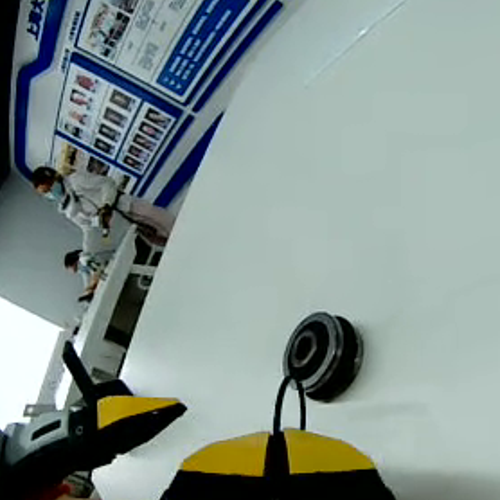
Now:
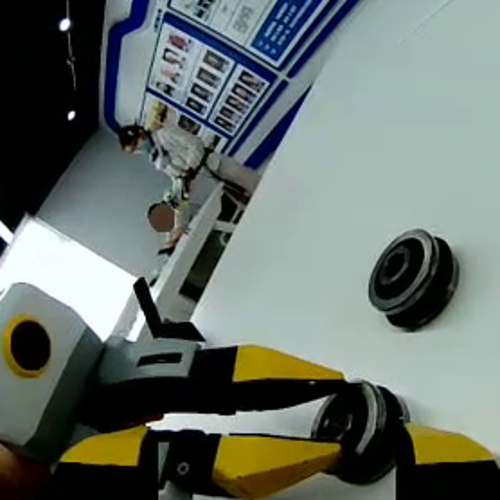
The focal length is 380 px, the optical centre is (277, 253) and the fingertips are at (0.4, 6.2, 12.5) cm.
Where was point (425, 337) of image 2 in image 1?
[341, 405]
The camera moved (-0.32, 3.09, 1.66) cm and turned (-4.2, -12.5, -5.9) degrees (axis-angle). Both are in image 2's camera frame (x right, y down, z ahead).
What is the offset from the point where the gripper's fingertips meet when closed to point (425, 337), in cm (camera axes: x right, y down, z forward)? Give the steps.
Match in image 1: (341, 405)
Lens distortion: too large to triangulate
Estimated depth ≈ 15.0 cm
Right of the camera ≈ 6.3 cm
Down from the camera ≈ 3.6 cm
Offset = (right, down, depth) - fingertips = (6.3, 3.6, 15.0) - (0.4, 6.2, 12.5) = (5.9, -2.6, 2.5) cm
Between the fingers? no
